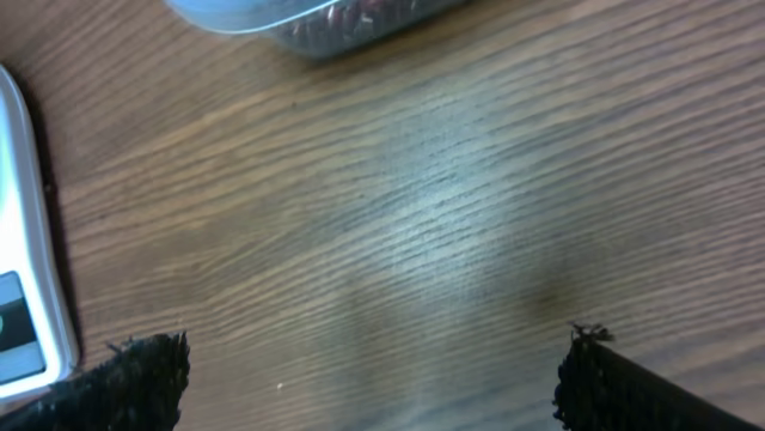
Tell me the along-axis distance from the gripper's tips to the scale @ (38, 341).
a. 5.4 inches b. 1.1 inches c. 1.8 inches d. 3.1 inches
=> d.
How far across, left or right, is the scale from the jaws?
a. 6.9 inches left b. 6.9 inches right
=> a.
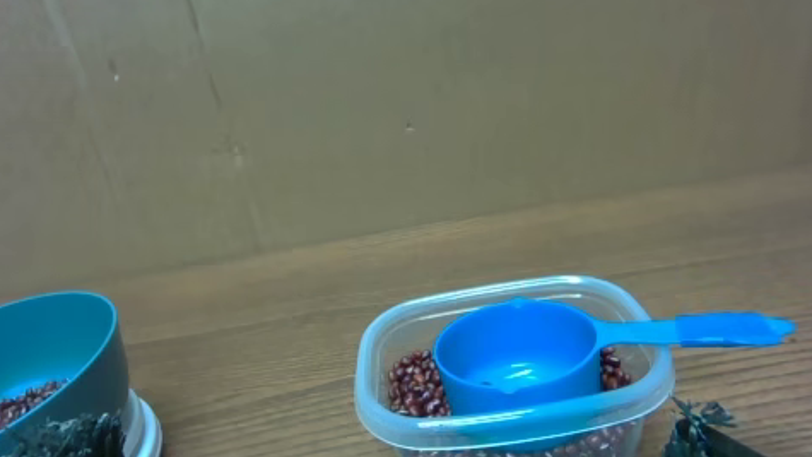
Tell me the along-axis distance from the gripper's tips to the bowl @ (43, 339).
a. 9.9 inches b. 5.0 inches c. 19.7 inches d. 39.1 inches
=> a.
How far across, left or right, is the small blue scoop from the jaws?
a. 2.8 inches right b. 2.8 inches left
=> a.
